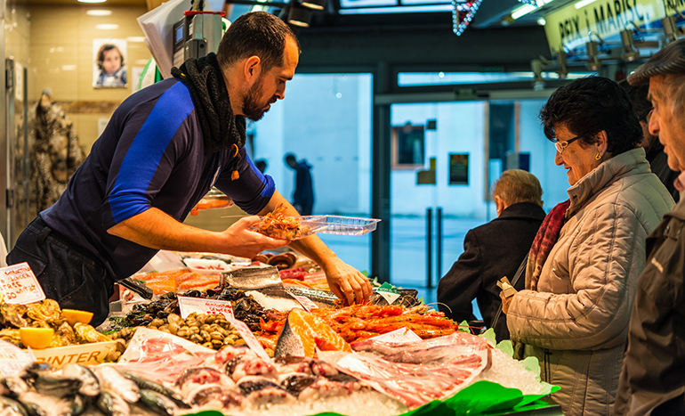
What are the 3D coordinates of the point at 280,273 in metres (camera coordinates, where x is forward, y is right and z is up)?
(3.32, -0.36, -0.38)

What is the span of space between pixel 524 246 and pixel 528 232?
0.09 meters

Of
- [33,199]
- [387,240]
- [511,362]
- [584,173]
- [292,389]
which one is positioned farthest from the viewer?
[387,240]

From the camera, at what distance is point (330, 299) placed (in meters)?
2.51

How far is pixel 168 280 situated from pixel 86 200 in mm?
1138

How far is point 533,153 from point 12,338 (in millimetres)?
6959

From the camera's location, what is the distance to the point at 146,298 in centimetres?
253

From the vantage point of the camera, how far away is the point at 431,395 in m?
1.28

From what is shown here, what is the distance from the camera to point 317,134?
1217 cm

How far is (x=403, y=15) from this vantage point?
8.68m

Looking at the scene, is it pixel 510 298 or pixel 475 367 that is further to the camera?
pixel 510 298

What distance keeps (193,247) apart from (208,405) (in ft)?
2.46

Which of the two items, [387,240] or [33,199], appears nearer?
[33,199]

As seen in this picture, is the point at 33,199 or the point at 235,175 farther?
the point at 33,199

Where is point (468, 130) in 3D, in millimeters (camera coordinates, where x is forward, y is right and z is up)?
(7711, 1701, 1046)

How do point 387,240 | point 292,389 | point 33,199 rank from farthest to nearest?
1. point 387,240
2. point 33,199
3. point 292,389

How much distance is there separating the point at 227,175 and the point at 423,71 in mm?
6633

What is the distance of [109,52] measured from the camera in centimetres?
566

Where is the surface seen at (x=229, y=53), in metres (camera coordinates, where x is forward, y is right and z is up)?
(2.06, -0.41, 0.56)

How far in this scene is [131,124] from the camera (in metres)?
1.81

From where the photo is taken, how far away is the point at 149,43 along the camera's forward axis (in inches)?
121

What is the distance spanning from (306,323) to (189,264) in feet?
6.59

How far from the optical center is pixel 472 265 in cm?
332
